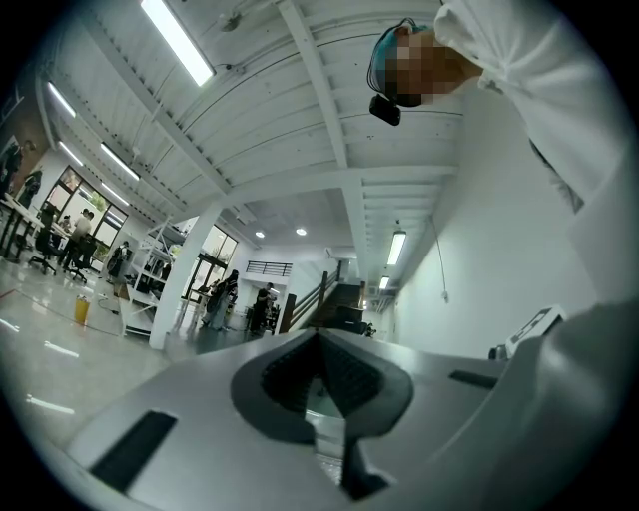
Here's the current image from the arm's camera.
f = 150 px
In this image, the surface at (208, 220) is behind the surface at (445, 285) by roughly 0.7 m.
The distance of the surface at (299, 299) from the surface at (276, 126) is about 3.4 m.
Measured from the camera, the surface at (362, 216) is 2.1 m away.
